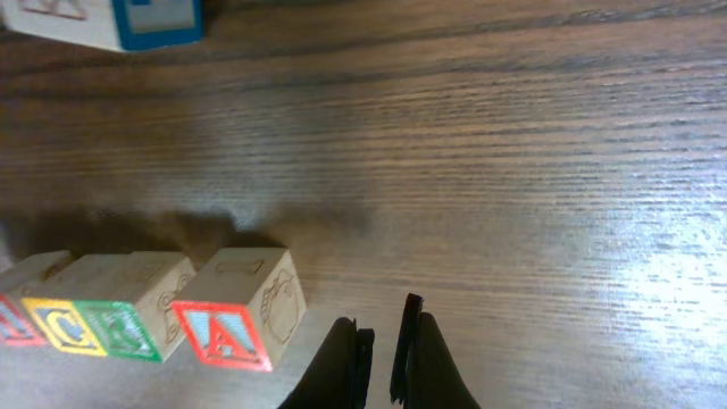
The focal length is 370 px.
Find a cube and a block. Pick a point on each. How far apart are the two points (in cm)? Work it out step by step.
Cube: pixel (119, 289), depth ≈ 13.4 cm
Block: pixel (239, 306), depth ≈ 11.1 cm
Offset in the image plane ≈ 5.1 cm
Depth offset = 13.4 − 11.1 = 2.3 cm
Total distance = √(offset in the image plane² + depth offset²) = √(5.1² + 2.3²) = 5.6 cm
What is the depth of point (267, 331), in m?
0.119
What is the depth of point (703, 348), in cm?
11.1
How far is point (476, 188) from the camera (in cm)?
10.5
